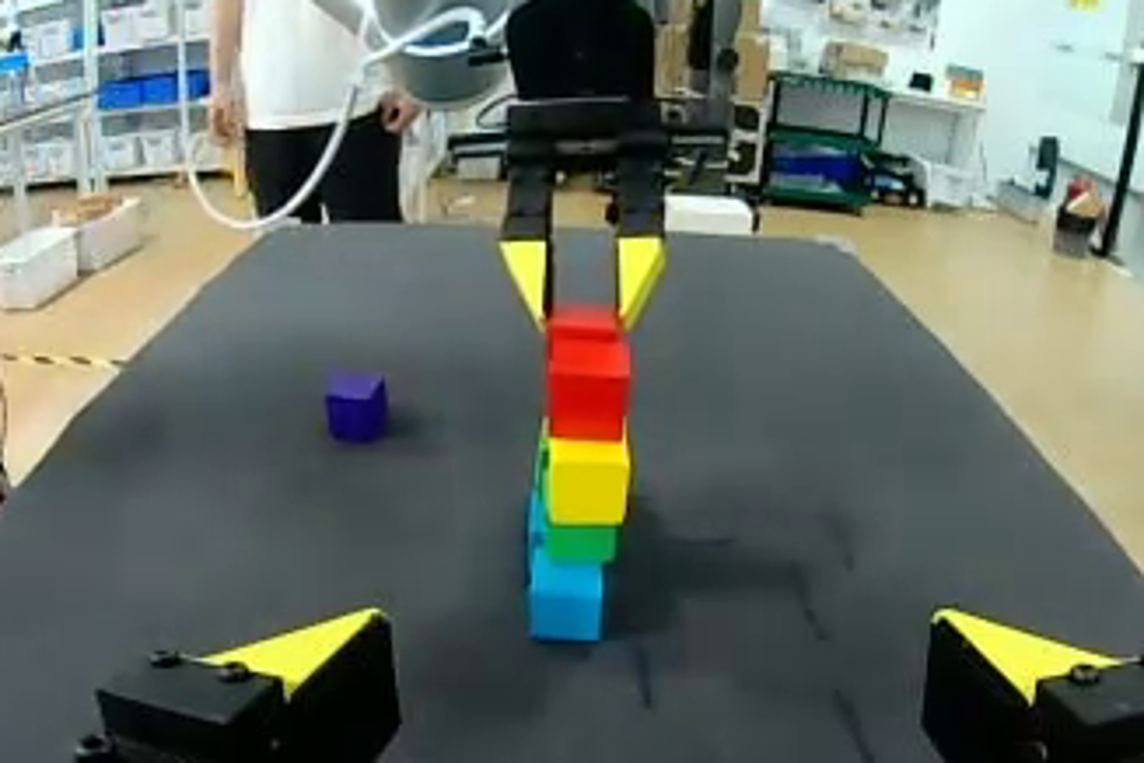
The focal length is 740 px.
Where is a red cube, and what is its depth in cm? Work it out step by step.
Position in the image: (589, 372)
Opposite edges: (591, 341), (591, 439)
Span in the image = 439 - 341 = 98 px
Physical span ≈ 3.8 cm
Distance from the camera = focal length · physical span / span in the image = 740 · 3.8 / 98 = 28.7 cm
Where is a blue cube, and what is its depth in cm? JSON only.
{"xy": [568, 589], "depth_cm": 29.4}
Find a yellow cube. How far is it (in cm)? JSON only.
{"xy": [589, 474], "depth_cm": 28.0}
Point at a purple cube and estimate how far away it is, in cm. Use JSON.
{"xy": [358, 390], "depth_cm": 41.5}
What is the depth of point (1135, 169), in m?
3.769
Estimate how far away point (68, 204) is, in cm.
281.3
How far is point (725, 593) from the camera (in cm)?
34.2
